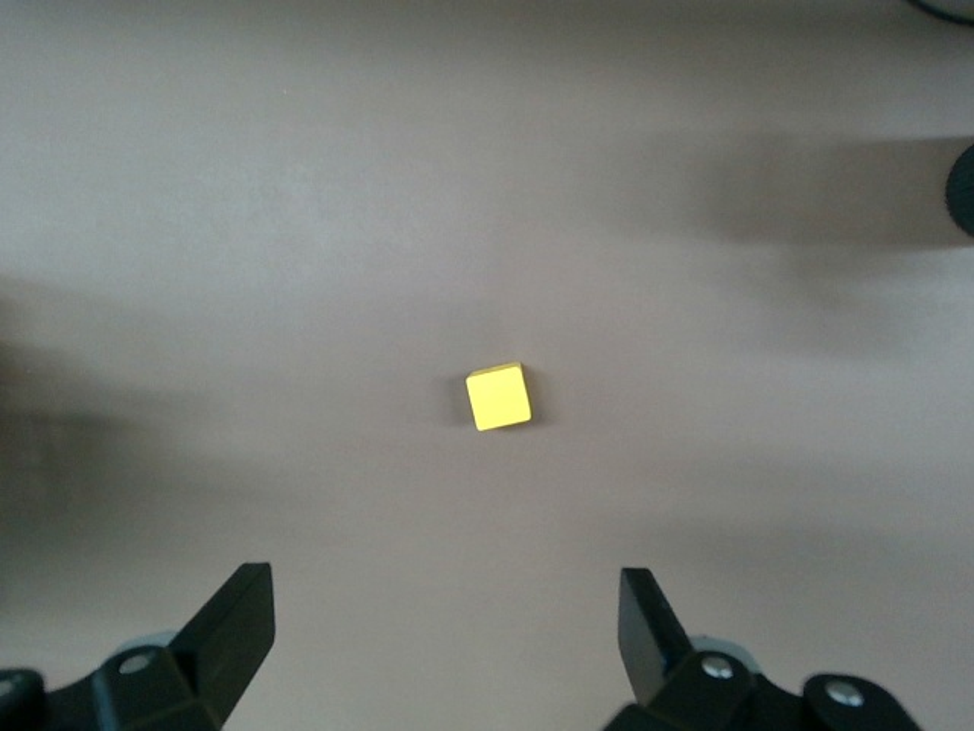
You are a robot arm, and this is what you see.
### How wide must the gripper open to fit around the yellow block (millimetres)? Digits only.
50

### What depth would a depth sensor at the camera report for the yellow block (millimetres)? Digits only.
524

